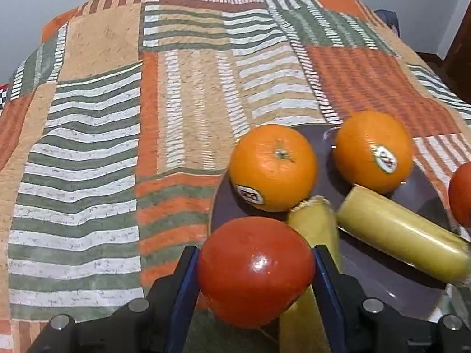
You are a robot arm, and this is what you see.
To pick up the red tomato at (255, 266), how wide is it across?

0.044m

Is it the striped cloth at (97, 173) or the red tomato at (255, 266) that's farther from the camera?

the striped cloth

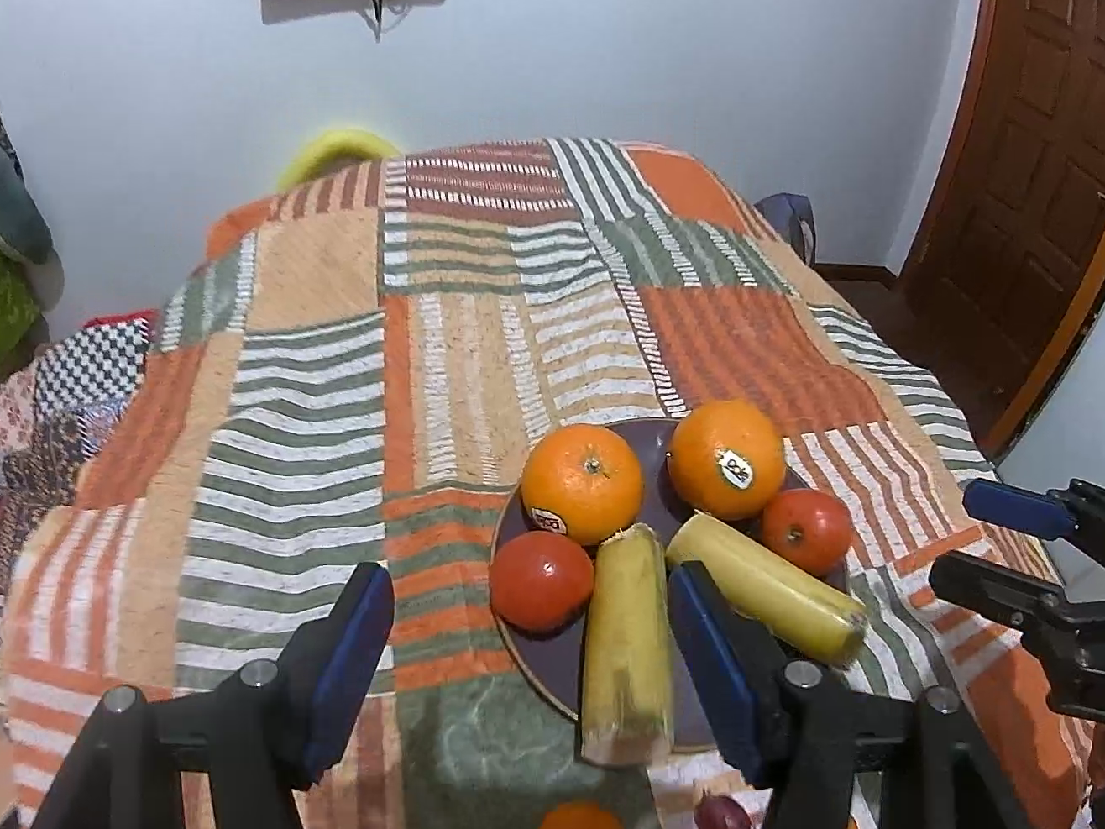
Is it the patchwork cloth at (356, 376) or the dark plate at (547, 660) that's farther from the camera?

the patchwork cloth

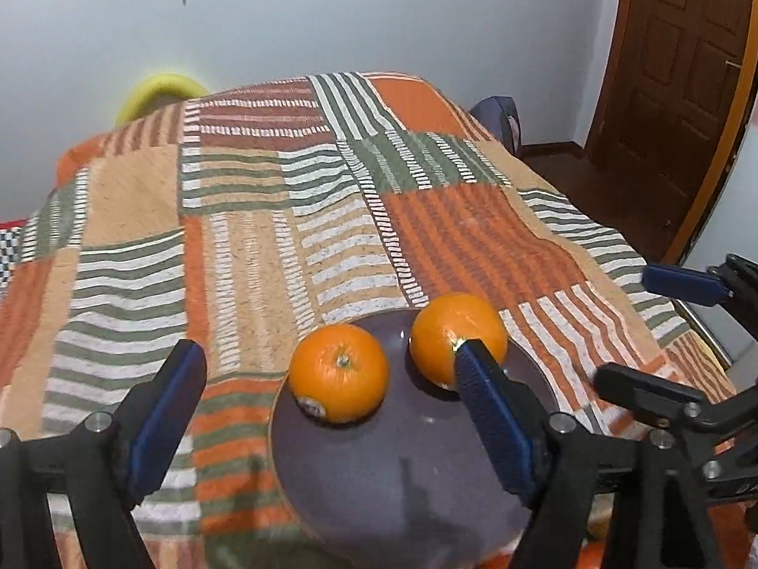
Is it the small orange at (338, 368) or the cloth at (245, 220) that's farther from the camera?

the cloth

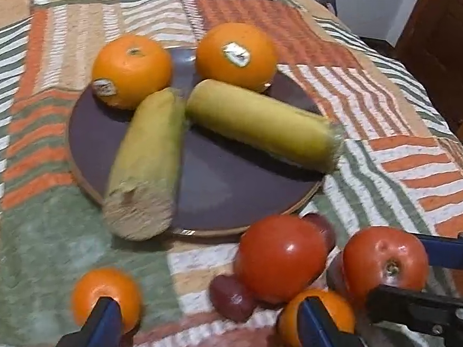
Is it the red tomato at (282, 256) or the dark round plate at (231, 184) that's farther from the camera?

the dark round plate

